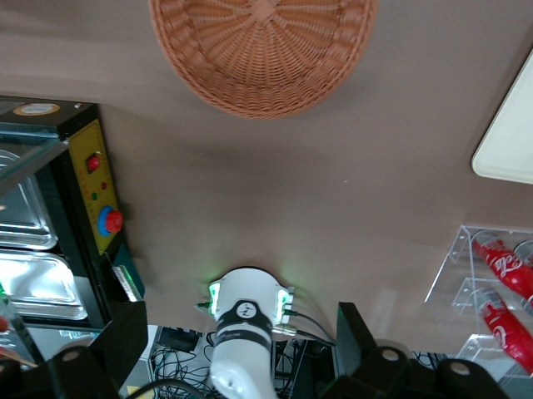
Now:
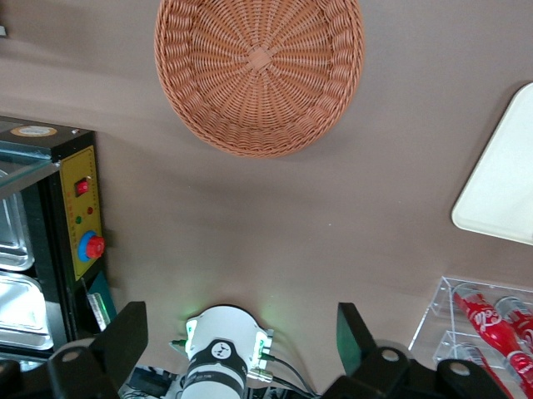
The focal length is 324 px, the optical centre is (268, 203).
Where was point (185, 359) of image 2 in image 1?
[211, 319]
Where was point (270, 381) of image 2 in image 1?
[294, 334]
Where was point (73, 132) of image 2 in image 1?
[76, 107]
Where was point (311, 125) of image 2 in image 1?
[322, 79]
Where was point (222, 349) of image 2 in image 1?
[247, 309]
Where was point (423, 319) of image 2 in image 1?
[441, 268]
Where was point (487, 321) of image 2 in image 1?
[508, 266]
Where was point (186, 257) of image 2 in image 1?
[204, 224]
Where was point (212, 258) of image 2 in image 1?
[229, 223]
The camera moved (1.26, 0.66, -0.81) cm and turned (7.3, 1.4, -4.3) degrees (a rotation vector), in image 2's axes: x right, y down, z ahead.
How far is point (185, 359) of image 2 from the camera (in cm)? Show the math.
In image 1: (211, 319)
Lens distortion: small
Without the rotation = (211, 319) rotated by (-7.3, -1.4, 4.3) degrees = (189, 363)
Disparity in x = 189 − 185 = 4 px, too small to triangulate
Estimated depth ≈ 81.3 cm
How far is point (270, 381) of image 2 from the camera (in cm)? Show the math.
In image 1: (294, 334)
Lens distortion: small
Without the rotation = (294, 334) rotated by (-7.3, -1.4, 4.3) degrees = (275, 386)
Disparity in x = 275 − 270 = 5 px, too small to triangulate
Estimated depth ≈ 78.4 cm
